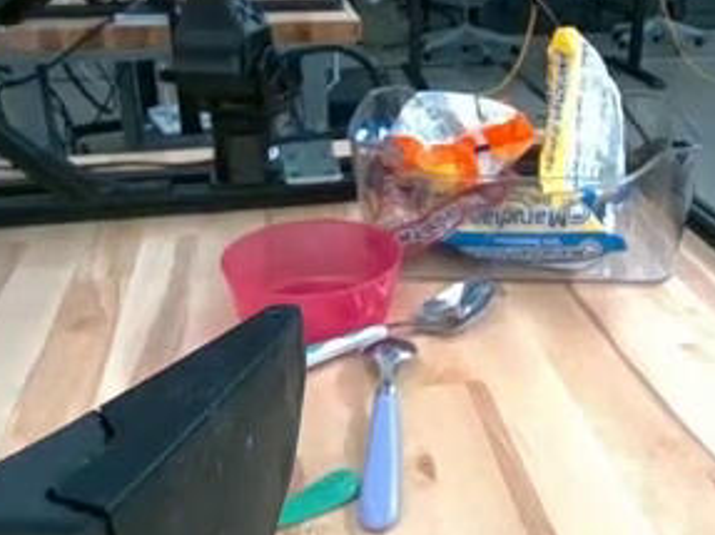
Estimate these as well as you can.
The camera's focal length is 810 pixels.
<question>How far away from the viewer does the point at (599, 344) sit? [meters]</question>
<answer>Approximately 0.51 meters.</answer>
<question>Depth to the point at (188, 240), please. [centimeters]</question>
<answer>I'd estimate 69 centimeters.</answer>
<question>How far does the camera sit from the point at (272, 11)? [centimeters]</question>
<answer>I'd say 175 centimeters.</answer>
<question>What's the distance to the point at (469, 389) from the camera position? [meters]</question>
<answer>Around 0.47 meters.</answer>
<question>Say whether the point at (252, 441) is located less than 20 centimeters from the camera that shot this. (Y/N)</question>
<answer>Y</answer>
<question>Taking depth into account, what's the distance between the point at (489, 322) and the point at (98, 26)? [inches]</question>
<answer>Around 52 inches, point to point.</answer>
